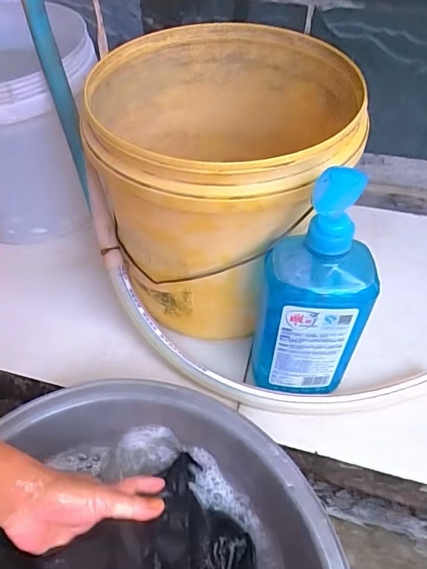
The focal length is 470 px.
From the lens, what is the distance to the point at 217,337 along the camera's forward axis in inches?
21.65

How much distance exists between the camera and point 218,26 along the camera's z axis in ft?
1.64

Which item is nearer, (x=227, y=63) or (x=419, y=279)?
(x=227, y=63)

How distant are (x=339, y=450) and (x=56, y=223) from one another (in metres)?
0.45

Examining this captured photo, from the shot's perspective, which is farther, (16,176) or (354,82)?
(16,176)

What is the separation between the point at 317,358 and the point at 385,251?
0.25 m

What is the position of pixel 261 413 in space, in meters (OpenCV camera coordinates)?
(0.049, 0.133, 0.490)

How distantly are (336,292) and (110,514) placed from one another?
254 mm

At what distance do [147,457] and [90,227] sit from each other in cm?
33.1

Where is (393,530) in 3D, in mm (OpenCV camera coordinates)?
(174, 239, 471)

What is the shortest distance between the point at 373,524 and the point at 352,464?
0.220 feet

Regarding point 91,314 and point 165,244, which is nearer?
point 165,244

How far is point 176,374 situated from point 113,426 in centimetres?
8.6

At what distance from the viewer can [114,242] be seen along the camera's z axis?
1.748 feet

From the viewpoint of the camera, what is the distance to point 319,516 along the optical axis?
0.39 m

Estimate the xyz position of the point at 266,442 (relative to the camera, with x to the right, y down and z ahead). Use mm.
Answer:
(46, 142, 426)

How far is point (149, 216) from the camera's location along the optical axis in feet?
1.42

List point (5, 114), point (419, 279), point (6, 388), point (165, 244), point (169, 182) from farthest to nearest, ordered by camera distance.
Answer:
point (419, 279) → point (6, 388) → point (5, 114) → point (165, 244) → point (169, 182)

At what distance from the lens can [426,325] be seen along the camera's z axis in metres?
0.57

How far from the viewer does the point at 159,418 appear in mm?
460

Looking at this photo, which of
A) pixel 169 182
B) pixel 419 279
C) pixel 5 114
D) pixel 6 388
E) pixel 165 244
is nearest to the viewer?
pixel 169 182

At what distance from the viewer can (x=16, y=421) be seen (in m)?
0.43

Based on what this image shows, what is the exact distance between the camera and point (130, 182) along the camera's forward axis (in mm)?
381
